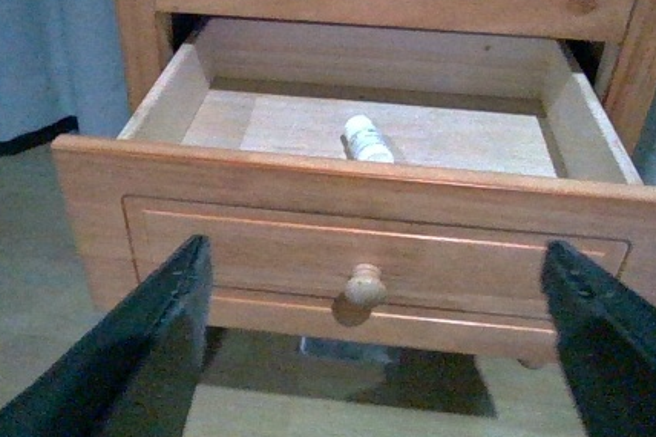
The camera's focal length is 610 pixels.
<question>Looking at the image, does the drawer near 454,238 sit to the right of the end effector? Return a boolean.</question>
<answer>True</answer>
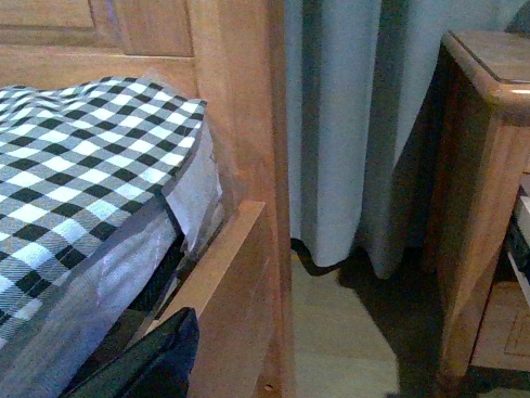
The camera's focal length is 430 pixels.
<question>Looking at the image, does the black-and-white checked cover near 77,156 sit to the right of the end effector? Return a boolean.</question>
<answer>False</answer>
